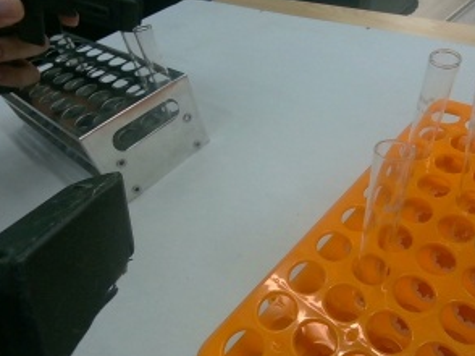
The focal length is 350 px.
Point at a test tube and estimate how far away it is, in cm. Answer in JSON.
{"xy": [395, 151], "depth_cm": 13.1}
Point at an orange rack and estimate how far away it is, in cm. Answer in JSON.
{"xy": [319, 327], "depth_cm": 15.7}
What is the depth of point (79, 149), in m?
0.272
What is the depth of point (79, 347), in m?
0.217
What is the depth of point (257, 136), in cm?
34.1
